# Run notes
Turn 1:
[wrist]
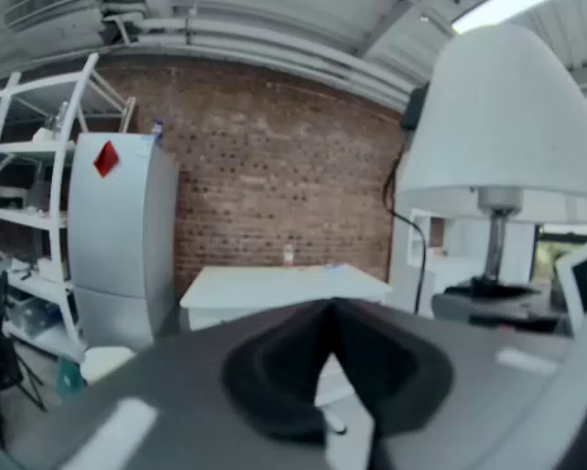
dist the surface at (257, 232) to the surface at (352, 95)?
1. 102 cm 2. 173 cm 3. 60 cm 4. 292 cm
2
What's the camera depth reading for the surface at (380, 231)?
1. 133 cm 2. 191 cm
2
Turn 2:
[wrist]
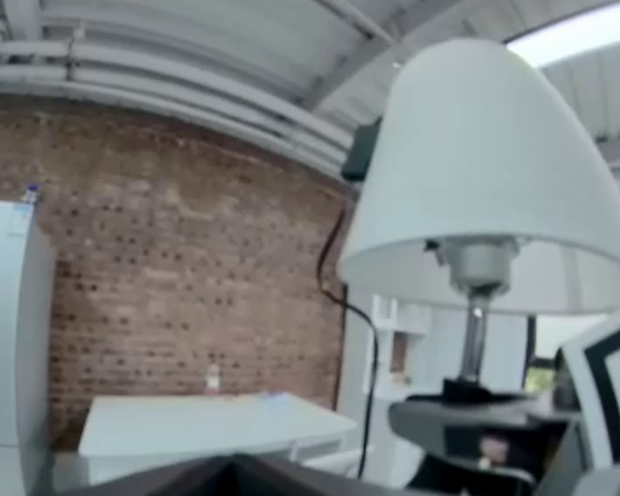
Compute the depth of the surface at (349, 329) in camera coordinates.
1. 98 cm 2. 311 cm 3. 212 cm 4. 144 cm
3
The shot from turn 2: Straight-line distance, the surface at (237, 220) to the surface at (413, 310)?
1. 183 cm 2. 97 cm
1
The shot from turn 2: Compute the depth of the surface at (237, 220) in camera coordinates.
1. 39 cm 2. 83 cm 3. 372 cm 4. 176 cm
4
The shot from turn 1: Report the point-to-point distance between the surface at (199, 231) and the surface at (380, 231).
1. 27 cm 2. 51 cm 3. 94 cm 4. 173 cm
4
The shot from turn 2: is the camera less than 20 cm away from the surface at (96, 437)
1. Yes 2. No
2
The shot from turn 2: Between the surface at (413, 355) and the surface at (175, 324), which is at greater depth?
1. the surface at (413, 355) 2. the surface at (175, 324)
1
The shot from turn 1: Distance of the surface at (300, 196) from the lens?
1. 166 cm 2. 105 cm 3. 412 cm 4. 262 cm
1
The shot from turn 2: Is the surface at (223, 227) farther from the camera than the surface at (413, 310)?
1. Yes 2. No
2
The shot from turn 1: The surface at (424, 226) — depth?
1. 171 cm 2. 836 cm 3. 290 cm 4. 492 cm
1
